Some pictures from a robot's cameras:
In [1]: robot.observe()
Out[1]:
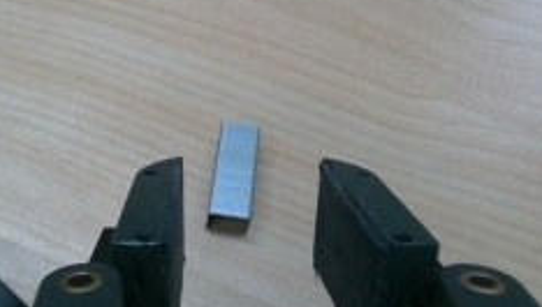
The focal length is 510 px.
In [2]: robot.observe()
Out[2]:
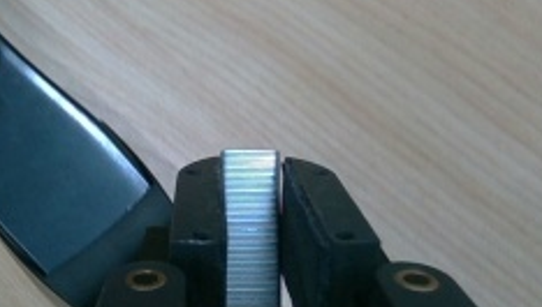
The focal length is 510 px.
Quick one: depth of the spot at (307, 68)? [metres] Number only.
0.202
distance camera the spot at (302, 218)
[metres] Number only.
0.086
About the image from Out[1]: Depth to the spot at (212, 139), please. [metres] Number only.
0.172
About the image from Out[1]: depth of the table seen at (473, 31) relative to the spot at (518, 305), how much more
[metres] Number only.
0.161
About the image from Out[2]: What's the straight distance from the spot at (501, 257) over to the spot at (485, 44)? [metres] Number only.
0.087
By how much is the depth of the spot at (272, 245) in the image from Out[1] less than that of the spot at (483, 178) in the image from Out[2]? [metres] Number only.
0.036
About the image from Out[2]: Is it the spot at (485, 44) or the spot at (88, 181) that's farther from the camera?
spot at (485, 44)
